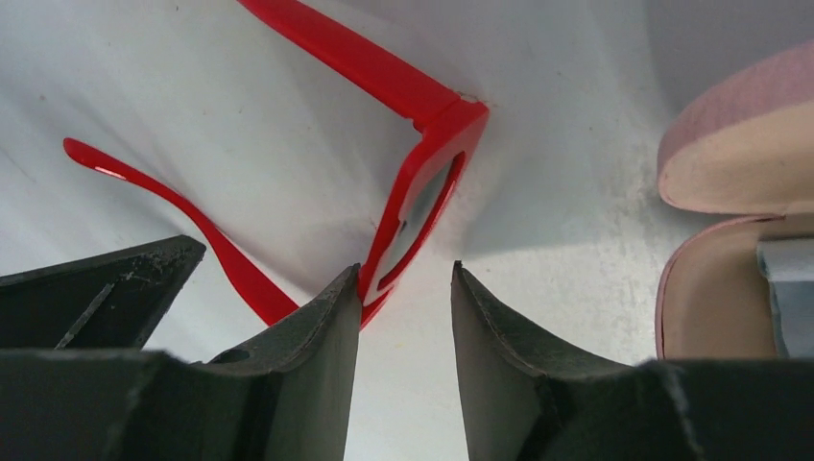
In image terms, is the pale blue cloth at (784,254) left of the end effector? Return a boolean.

False

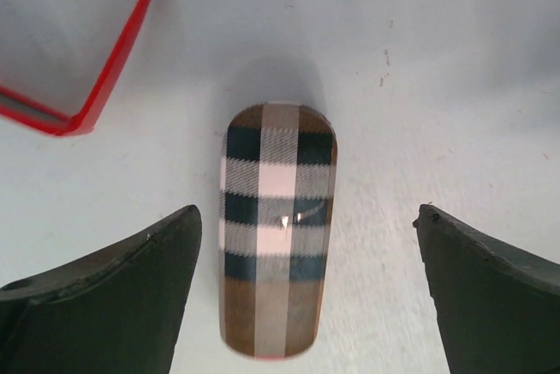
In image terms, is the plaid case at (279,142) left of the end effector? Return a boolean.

True

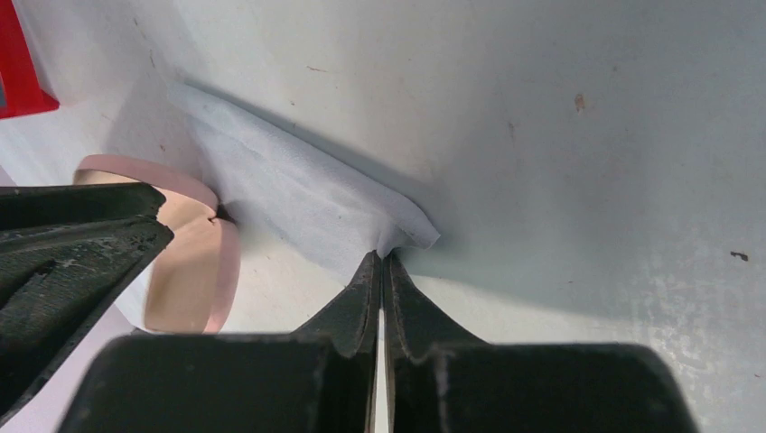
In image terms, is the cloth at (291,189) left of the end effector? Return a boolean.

True

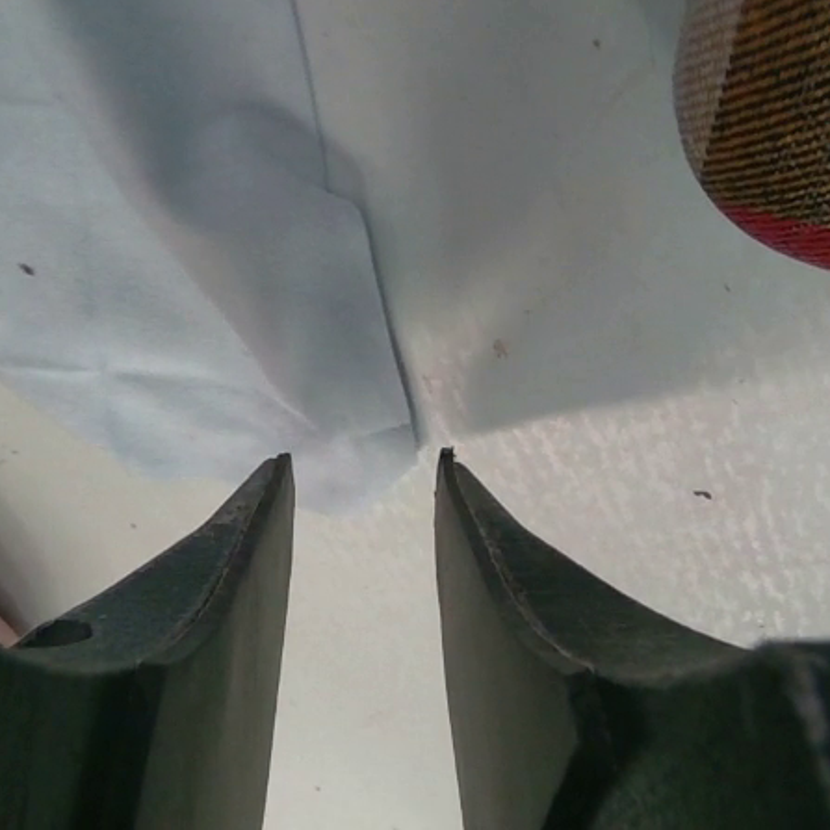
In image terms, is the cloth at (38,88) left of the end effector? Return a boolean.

True

